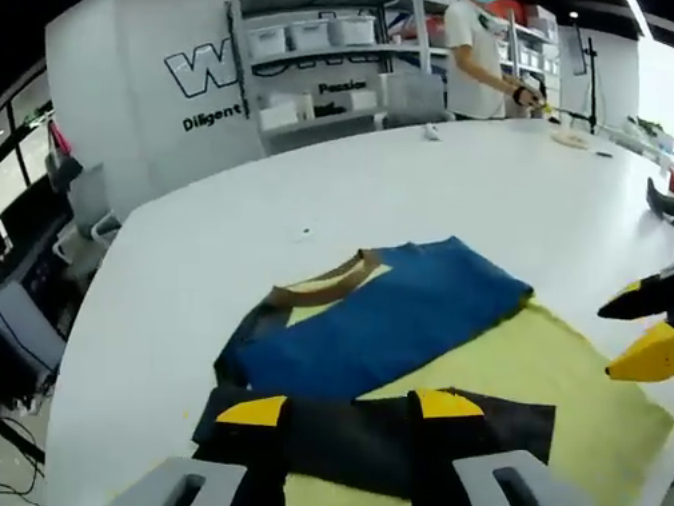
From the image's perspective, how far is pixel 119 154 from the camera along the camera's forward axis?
1760mm

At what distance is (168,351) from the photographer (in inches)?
10.98

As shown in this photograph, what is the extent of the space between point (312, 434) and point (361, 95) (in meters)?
2.44

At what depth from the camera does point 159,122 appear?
1901 mm

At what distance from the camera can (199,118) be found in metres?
2.08

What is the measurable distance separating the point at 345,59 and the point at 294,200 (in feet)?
8.35

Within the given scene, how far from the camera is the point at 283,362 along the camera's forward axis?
0.758 ft

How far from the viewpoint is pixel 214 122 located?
2.16 meters

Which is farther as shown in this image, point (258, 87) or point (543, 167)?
point (258, 87)

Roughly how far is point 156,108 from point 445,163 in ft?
7.86

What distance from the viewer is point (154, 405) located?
0.22m

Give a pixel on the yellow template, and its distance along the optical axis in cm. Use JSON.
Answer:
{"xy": [565, 375], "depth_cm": 17.8}

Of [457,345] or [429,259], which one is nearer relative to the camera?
[457,345]

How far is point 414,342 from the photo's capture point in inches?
9.63

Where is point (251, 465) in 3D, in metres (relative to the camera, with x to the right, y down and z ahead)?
(-0.023, 0.056, 0.057)

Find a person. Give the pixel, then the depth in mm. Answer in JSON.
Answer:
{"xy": [478, 55], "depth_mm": 981}

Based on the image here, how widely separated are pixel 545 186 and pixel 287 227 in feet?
1.86

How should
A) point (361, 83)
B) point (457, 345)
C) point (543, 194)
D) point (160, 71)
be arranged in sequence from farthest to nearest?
point (361, 83), point (160, 71), point (543, 194), point (457, 345)

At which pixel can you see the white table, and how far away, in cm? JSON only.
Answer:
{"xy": [218, 242], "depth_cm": 47.8}

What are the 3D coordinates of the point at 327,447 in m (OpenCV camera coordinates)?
(-0.008, 0.140, 0.170)
